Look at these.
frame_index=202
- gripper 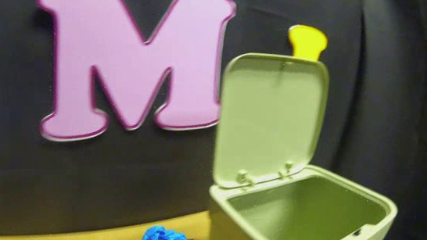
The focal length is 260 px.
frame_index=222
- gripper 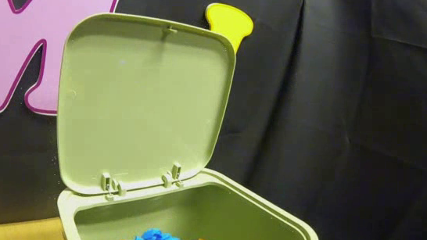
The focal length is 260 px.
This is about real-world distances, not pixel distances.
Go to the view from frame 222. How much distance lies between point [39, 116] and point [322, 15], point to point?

~81.5 cm

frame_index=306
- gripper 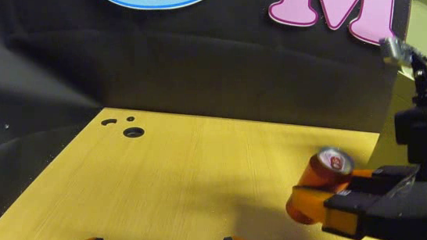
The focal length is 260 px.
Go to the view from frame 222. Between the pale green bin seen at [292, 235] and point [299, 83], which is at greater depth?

It would be point [299, 83].

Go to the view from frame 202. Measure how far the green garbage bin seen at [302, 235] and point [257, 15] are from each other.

Approximately 50.8 cm.

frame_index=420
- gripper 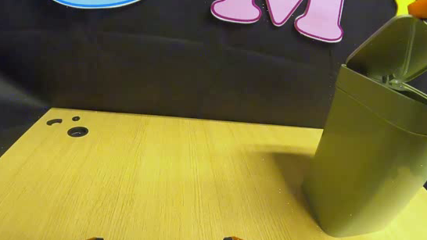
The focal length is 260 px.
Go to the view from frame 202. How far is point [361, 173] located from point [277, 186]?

roughly 59.9 cm

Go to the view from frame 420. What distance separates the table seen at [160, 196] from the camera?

Estimated at 41.2 cm.

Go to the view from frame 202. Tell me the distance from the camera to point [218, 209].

About 28.8 cm from the camera.

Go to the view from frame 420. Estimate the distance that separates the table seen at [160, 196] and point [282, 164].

They're about 31.5 cm apart.

